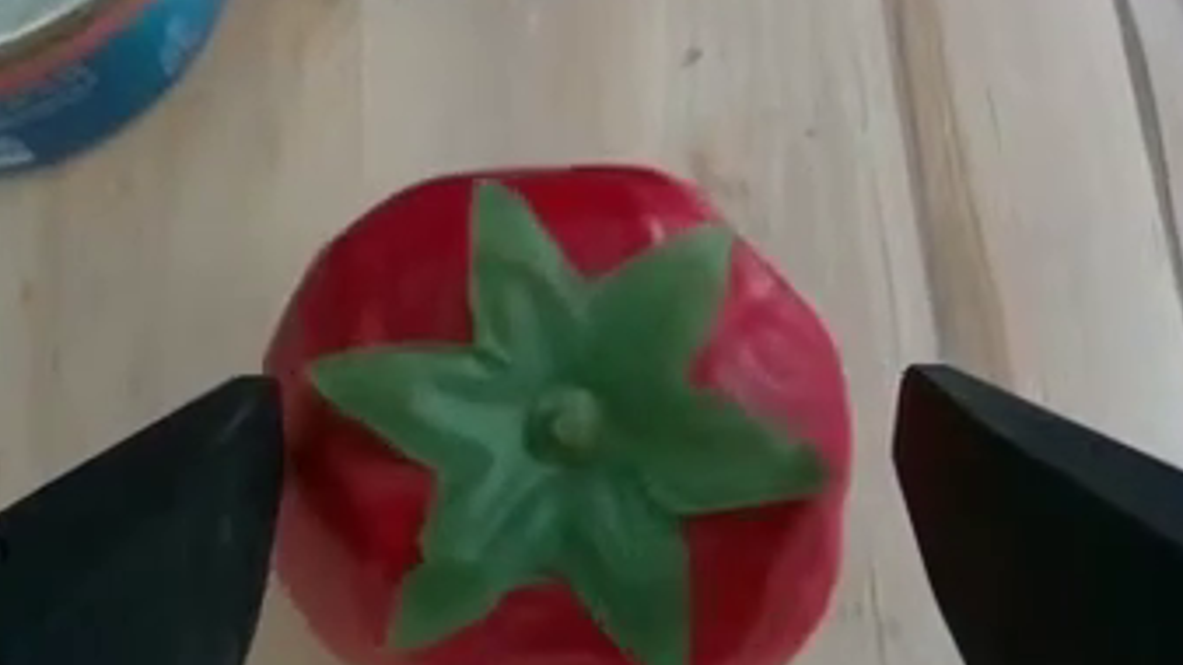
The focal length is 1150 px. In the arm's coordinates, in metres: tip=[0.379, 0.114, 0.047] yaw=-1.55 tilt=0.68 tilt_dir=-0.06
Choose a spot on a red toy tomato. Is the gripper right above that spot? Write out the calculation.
Red toy tomato: pixel (568, 460)
Where the gripper would land: (618, 432)
Offset right in the image ≈ -0.005 m
Offset up in the image ≈ -0.004 m
Image right, in the arm's axes = (cos(yaw), sin(yaw)) = (cos(-1.55), sin(-1.55)) = (0.021, -1.000)
Image up, in the arm's axes = (-sin(yaw), cos(yaw)) = (1.000, 0.021)
Move = offset right · image right + offset up · image up = -0.005 · (0.021, -1.000) + (-0.004) · (1.000, 0.021) = (-0.004, 0.005) m
Target = tip + move = (0.379, 0.114) + (-0.004, 0.005) = (0.375, 0.119) m
Distance to move = √((-0.004)² + 0.005²) = 0.006 m
Lined up (within 0.02 m)? 0.006 < 0.02, so yes
